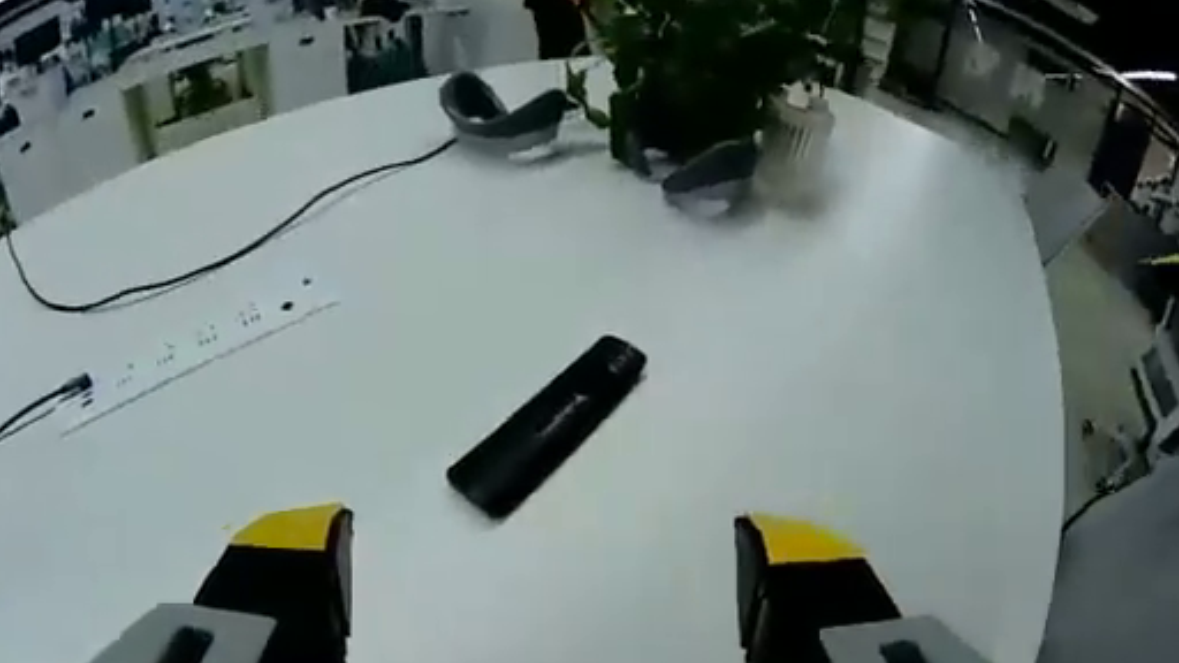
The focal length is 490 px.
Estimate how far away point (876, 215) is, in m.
0.541
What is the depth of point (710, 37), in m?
0.461
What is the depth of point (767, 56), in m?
0.478
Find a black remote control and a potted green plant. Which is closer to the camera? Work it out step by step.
Black remote control: pixel (528, 447), depth ≈ 25.4 cm
Potted green plant: pixel (701, 51), depth ≈ 47.4 cm
Depths: 25.4 < 47.4
Closer: black remote control
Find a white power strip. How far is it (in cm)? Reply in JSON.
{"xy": [298, 298], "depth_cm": 36.4}
